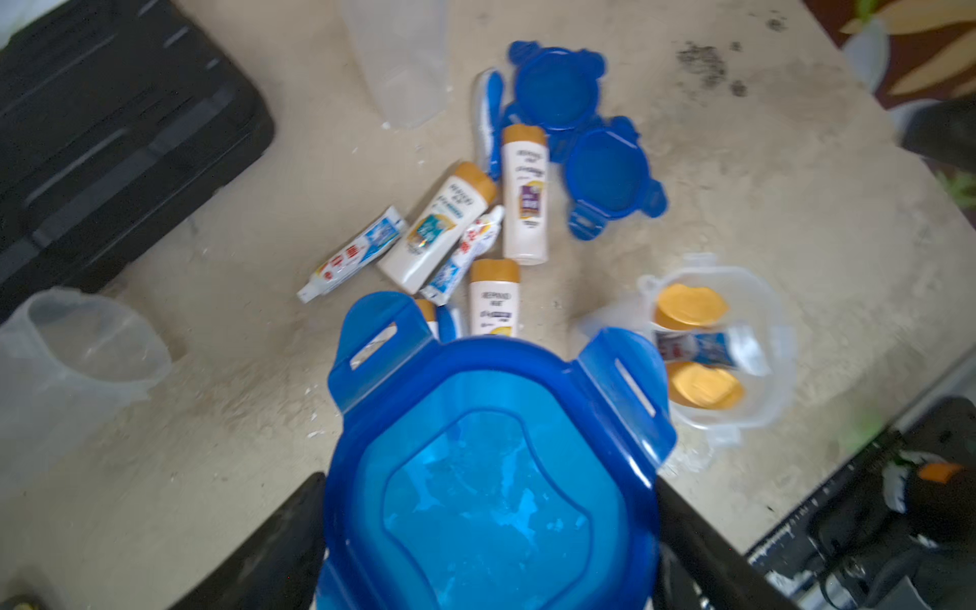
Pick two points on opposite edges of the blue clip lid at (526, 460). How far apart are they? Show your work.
Physical size ~ 7.8 cm
Edges: (335, 450), (657, 468)
Apparent size = sqrt((657 - 335)**2 + (468 - 450)**2) = 323 px
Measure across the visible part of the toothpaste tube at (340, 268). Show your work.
Physical size ~ 10.5 cm
Edges: (302, 301), (401, 217)
Apparent size = sqrt((401 - 302)**2 + (301 - 217)**2) = 130 px
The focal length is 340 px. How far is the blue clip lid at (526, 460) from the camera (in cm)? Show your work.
Distance from the camera = focal length * physical size / apparent size = 340 * 7.8 / 323 = 8.2 cm
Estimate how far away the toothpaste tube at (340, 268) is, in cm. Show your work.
Distance from the camera = focal length * physical size / apparent size = 340 * 10.5 / 130 = 27.5 cm
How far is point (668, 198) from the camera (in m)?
0.336
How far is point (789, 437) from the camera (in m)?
0.309
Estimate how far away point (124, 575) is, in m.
0.251
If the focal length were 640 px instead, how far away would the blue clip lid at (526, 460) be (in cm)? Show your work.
Distance from the camera = focal length * physical size / apparent size = 640 * 7.8 / 323 = 15.5 cm
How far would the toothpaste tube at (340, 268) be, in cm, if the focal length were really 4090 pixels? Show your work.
Distance from the camera = focal length * physical size / apparent size = 4090 * 10.5 / 130 = 330.3 cm
